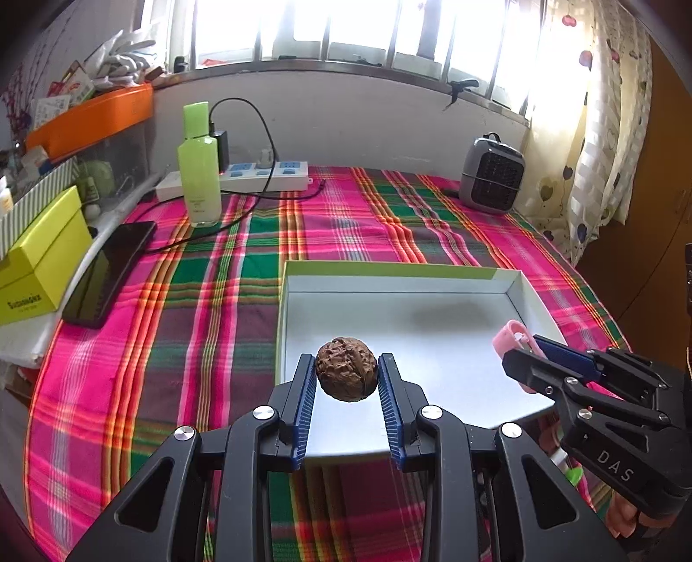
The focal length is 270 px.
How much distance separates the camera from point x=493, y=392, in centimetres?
18.0
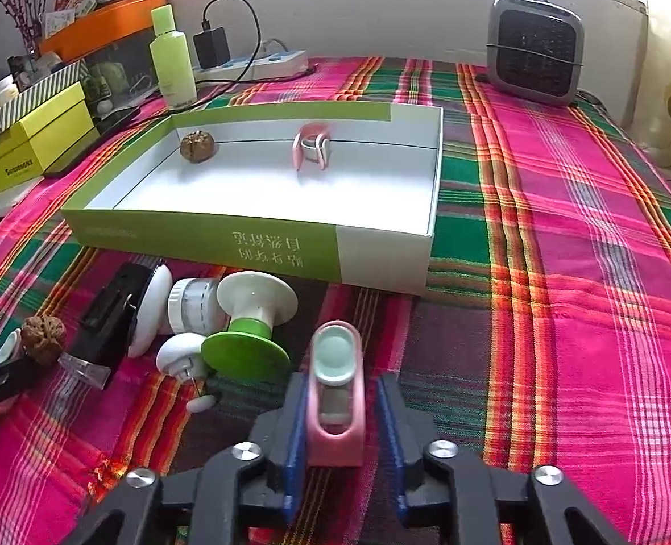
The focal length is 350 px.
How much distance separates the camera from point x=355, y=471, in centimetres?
10.6
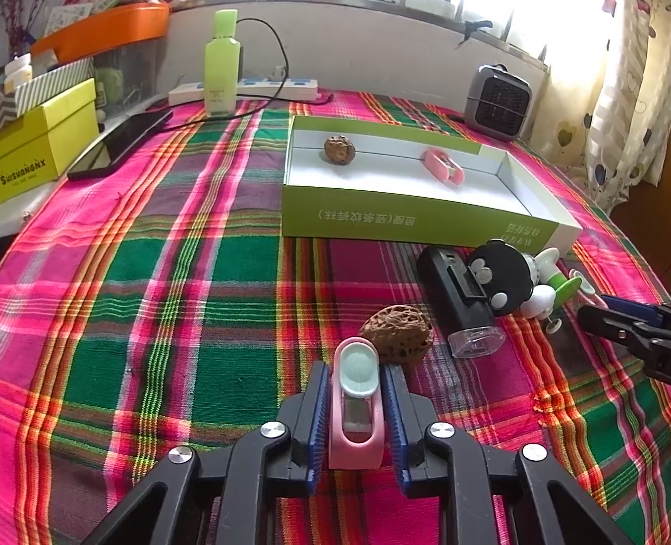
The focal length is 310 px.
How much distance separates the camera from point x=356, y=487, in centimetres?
9.4
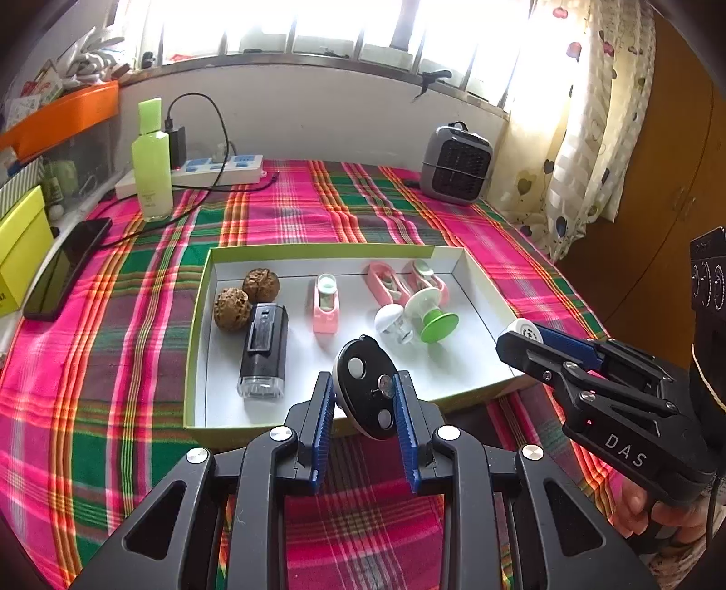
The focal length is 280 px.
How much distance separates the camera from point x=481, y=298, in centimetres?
25.2
